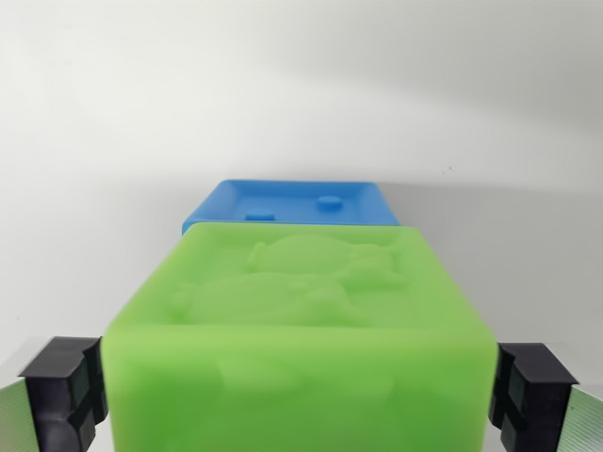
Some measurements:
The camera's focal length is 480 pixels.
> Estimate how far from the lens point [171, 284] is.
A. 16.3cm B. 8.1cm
B. 8.1cm
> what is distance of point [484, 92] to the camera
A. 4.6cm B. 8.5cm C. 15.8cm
C. 15.8cm
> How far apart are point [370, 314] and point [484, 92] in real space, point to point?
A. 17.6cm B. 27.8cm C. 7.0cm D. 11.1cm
D. 11.1cm
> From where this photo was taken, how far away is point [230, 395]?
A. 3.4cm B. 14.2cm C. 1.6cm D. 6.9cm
D. 6.9cm
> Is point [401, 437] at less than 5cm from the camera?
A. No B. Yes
A. No
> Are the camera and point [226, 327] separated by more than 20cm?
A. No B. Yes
A. No
